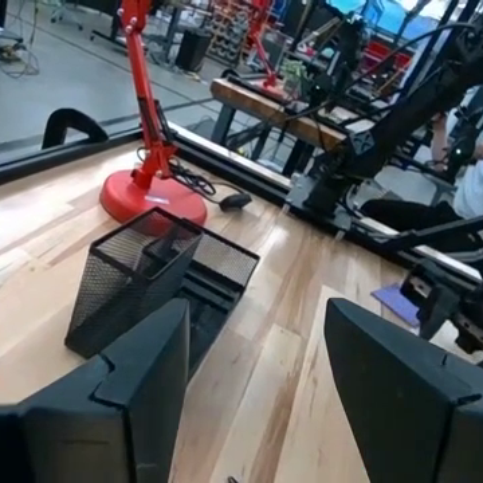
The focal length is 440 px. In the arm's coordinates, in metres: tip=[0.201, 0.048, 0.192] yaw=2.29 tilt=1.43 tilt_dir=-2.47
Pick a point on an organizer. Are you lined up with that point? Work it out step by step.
Organizer: at (161, 275)
Going straight down, the gripper lands: below the picture
Offset right in the picture ≈ -0.018 m
Offset up in the picture ≈ 0.189 m
Picture right, in the arm's axes = (cos(yaw), sin(yaw)) = (cos(2.29), sin(2.29)) = (-0.659, 0.752)
Picture up, in the arm's axes = (-sin(yaw), cos(yaw)) = (-0.752, -0.659)
Move = offset right * picture right + offset up * picture up = -0.018 * (-0.659, 0.752) + 0.189 * (-0.752, -0.659) = (-0.130, -0.138) m
Target = tip + move = (0.201, 0.048) + (-0.130, -0.138) = (0.071, -0.090) m
Distance to move = sqrt((-0.130)^2 + (-0.138)^2) = 0.190 m
Lined up (within 0.02 m)? 0.190 >= 0.02, so no
